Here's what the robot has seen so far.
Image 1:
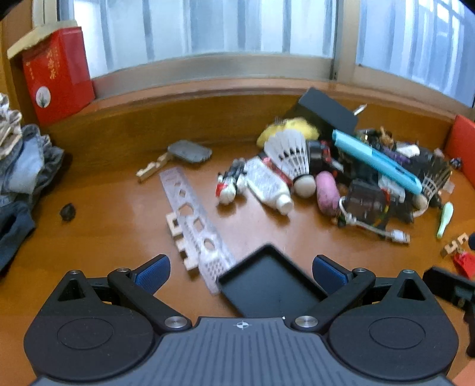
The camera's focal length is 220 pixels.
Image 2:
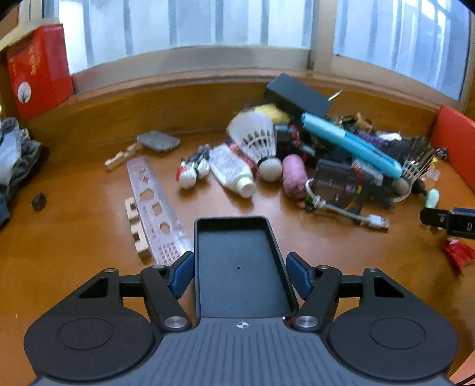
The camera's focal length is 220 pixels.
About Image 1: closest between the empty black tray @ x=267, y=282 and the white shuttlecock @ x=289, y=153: The empty black tray.
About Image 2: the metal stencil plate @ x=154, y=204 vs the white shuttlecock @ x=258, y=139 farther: The white shuttlecock.
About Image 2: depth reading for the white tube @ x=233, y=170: 25 cm.
